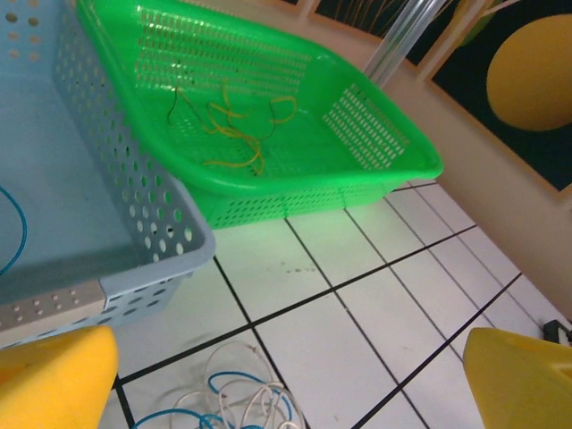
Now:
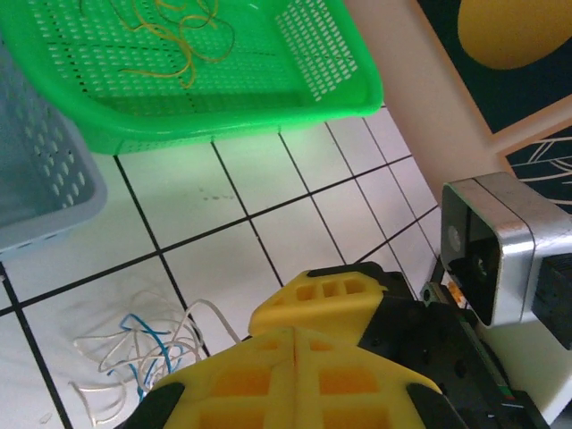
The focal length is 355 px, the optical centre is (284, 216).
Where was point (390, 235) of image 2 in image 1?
[481, 305]
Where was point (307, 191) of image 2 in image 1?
[385, 262]
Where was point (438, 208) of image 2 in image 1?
[523, 275]
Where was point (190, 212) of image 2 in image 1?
[276, 284]
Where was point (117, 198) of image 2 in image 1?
[207, 272]
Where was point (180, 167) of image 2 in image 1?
[260, 242]
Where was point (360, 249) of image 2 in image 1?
[454, 321]
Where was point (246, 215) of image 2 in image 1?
[330, 287]
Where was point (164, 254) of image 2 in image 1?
[256, 327]
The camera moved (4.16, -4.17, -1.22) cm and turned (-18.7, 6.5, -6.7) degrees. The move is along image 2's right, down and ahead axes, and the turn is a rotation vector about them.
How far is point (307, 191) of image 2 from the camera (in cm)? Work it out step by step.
In image 1: (385, 262)
Lens distortion: small
With the camera's turn undone = (385, 262) rotated by (18.7, -6.5, 6.7) degrees = (344, 154)
Shift in x = 344 - 307 = 37 px
Pixels from centre = 344 - 284 = 60 px
Depth = (focal length * move right - pixels from centre * move ahead) / shift = (355 * 4.16 - 60 * (-1.22)) / 37 = (1476.8 - (-73.2)) / 37 = 1550 / 37 = 41.9 cm
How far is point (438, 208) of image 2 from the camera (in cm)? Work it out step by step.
In image 1: (523, 275)
Lens distortion: small
With the camera's turn undone = (523, 275) rotated by (18.7, -6.5, 6.7) degrees = (465, 182)
Shift in x = 465 - 438 = 27 px
Pixels from centre = 465 - 284 = 181 px
Depth = (focal length * move right - pixels from centre * move ahead) / shift = (355 * 4.16 - 181 * (-1.22)) / 27 = (1476.8 - (-220.82)) / 27 = 1697.62 / 27 = 62.9 cm
